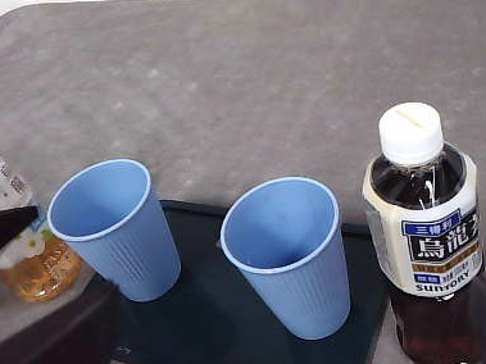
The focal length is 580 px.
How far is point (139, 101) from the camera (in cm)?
72.9
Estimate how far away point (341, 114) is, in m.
0.620
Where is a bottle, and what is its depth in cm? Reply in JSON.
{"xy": [419, 185], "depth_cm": 29.4}
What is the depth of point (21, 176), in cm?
67.7
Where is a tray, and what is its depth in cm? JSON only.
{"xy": [209, 333], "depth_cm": 46.1}
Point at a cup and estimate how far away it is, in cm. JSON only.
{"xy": [107, 214], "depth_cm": 48.9}
